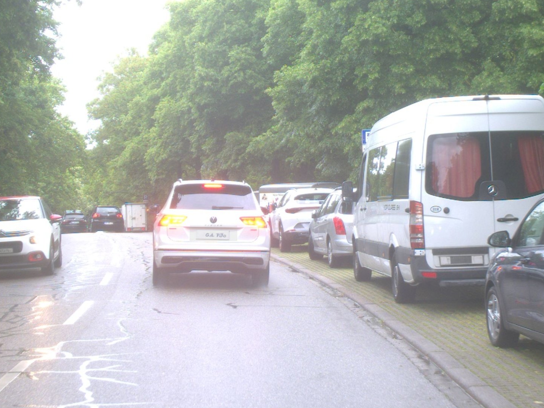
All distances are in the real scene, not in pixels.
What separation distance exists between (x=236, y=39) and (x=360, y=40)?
26.1m

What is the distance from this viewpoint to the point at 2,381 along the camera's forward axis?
10080 millimetres

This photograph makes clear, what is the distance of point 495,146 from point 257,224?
185 inches

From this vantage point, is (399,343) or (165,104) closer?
(399,343)

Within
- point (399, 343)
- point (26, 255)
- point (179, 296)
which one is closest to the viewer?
point (399, 343)

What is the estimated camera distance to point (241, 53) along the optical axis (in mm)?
61901

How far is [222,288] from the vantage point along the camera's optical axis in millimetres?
18786

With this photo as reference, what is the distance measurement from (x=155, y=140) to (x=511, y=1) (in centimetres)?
4101

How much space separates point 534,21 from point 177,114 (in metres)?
34.2

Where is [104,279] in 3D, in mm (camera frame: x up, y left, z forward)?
(-1263, 2846, 21856)

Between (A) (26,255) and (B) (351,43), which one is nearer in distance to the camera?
(A) (26,255)

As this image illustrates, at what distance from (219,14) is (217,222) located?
1798 inches

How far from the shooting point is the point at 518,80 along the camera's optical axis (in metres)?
37.2

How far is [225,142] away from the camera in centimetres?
6490

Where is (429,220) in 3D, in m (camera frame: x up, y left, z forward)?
(-0.20, -1.87, 15.28)

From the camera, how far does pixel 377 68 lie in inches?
1504

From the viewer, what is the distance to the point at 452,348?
40.3ft

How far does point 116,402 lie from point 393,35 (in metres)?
29.0

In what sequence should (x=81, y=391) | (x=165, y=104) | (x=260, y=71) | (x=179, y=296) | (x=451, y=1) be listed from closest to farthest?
(x=81, y=391) < (x=179, y=296) < (x=451, y=1) < (x=260, y=71) < (x=165, y=104)

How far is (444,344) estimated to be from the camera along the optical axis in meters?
12.7

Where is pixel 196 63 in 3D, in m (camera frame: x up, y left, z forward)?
(7.71, 4.18, 71.17)

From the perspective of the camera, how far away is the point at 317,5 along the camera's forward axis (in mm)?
43926

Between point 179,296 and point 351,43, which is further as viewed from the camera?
point 351,43
